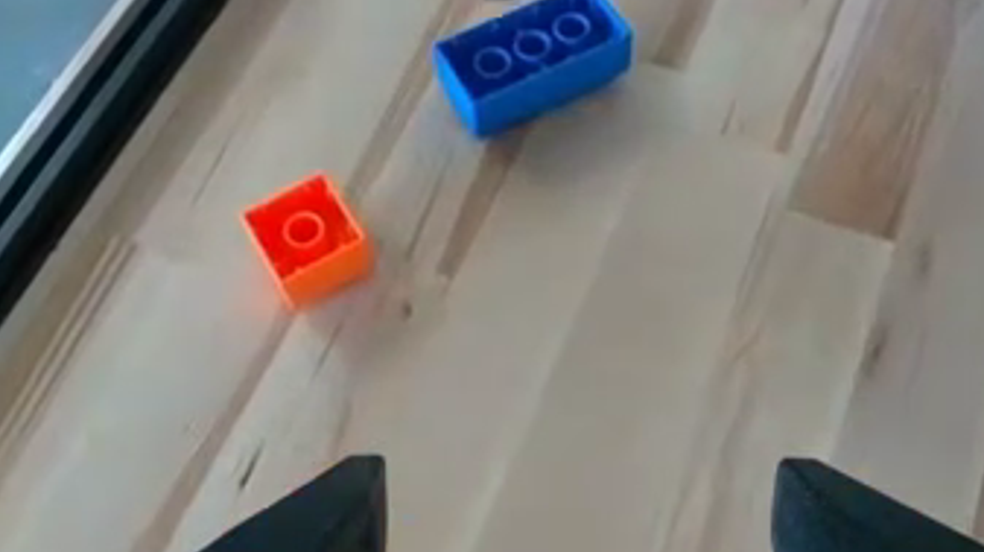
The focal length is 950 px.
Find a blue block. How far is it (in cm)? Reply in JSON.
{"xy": [538, 56], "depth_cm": 33.4}
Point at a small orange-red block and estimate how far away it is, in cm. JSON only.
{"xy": [310, 240], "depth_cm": 31.7}
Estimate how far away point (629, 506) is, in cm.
28.5
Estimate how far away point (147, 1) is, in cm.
36.1
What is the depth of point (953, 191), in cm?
32.5
